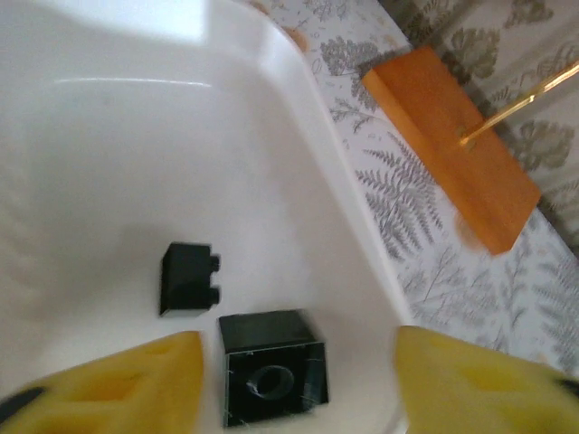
Report the depth value at the black brick at [270, 366]. A rough figure will do. Answer: about 169 mm
Are the camera and the white tub at [299, 136] separated by more than 300 mm? Reply YES or NO. Answer: NO
How much is the distance from the black brick at [270, 366] to the white tub at [299, 136]? A rough figure will do. Answer: about 132 mm
Let me know the depth of point [439, 263]. A rough figure will do. Answer: about 296 mm
